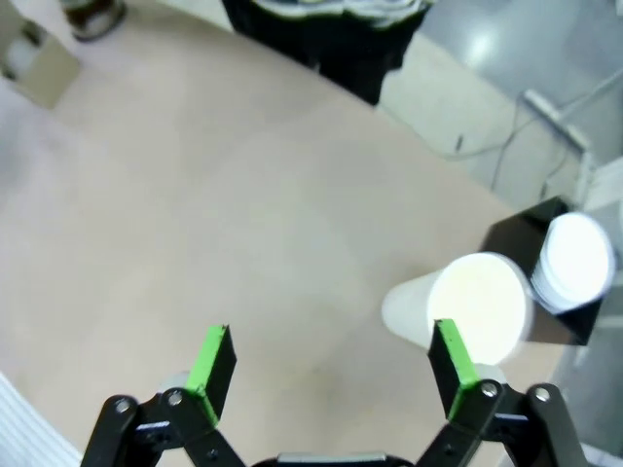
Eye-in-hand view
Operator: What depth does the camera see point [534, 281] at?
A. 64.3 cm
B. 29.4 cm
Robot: B. 29.4 cm
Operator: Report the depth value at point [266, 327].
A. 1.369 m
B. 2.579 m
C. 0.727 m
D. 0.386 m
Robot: D. 0.386 m
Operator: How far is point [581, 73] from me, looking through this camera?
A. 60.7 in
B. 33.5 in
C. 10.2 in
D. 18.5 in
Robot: A. 60.7 in
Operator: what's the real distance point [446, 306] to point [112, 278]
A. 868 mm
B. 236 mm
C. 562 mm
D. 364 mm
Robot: D. 364 mm
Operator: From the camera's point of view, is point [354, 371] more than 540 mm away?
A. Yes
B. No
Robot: B. No
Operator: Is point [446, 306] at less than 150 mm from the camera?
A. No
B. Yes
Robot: A. No
